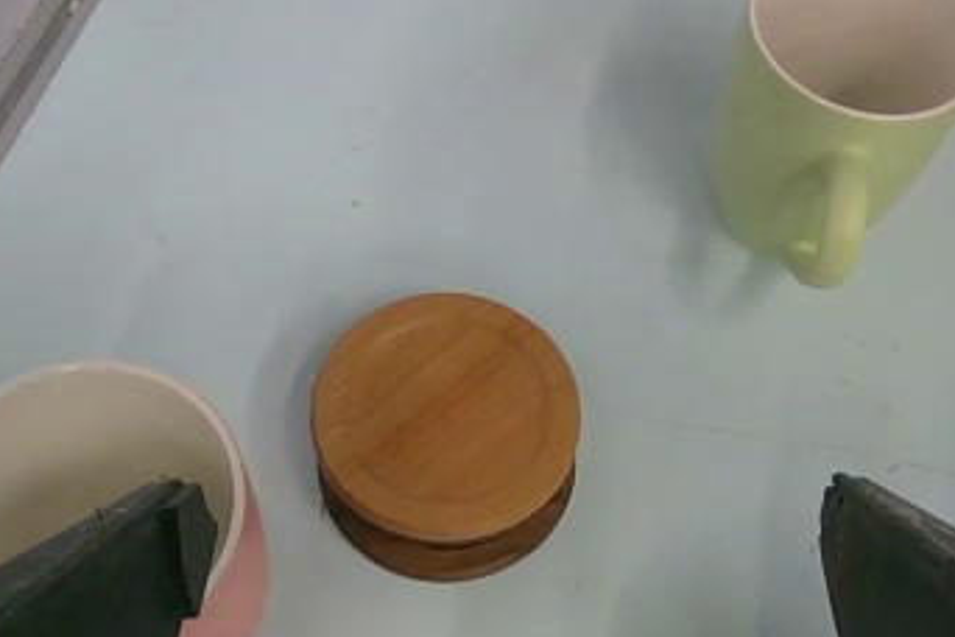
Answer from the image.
Using the usual image convention with the origin at the top-left corner, which has a greater row index: the yellow-green mug at (858, 60) or the pink mug at (71, 437)?
a: the pink mug
b: the yellow-green mug
a
To slip past the yellow-green mug at (858, 60) without contact, should the gripper travel along the right or left part of the frame?
a: right
b: left
b
From the camera's angle, does the pink mug at (71, 437) head right if it's pushed at the yellow-green mug at (858, 60)?
a: yes
b: no
a
Is the strip of image to the left of the pink mug at (71, 437) wider than the strip to its right?
a: no
b: yes
a
A horizontal line sweeps down the photo from the top edge. Which of the pink mug at (71, 437) or the yellow-green mug at (858, 60) does it touch first?
a: the yellow-green mug
b: the pink mug
a
